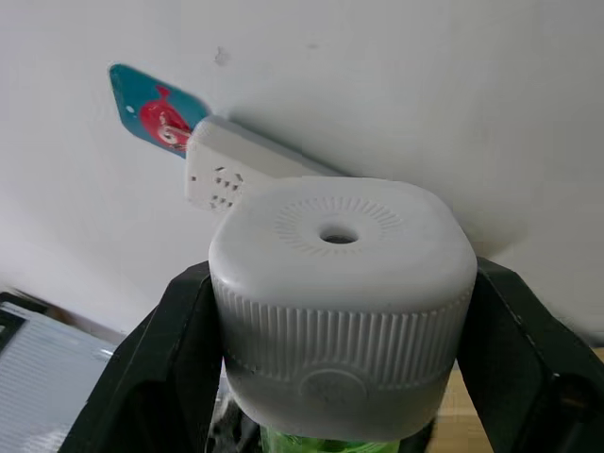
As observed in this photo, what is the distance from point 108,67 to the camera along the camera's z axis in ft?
0.836

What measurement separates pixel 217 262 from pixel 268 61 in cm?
17.3

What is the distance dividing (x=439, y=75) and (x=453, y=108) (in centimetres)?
2.1

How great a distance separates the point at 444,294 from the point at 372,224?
25 millimetres

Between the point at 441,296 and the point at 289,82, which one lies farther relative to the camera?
the point at 289,82

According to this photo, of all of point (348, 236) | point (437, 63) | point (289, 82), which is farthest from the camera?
point (289, 82)

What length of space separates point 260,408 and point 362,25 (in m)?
0.175

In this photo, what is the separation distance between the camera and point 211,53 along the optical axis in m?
0.222

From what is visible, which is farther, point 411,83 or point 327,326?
point 411,83

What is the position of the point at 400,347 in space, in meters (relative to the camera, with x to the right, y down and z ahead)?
(0.019, 0.023, 0.068)

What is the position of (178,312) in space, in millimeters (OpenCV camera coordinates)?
(-23, 17, 70)

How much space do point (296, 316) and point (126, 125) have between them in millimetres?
284

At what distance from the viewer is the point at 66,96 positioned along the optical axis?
0.293 metres

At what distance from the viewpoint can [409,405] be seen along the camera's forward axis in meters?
0.077

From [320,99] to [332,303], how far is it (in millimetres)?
184

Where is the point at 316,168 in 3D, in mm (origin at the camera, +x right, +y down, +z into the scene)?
(11, -36, 241)

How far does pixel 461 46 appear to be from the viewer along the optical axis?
171mm

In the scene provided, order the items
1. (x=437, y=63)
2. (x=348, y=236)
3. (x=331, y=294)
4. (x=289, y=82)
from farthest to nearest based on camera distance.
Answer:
(x=289, y=82), (x=437, y=63), (x=348, y=236), (x=331, y=294)

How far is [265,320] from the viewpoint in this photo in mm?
69

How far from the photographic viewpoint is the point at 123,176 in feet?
1.173

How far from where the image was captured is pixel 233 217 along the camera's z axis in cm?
8.9

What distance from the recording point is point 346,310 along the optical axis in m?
0.066
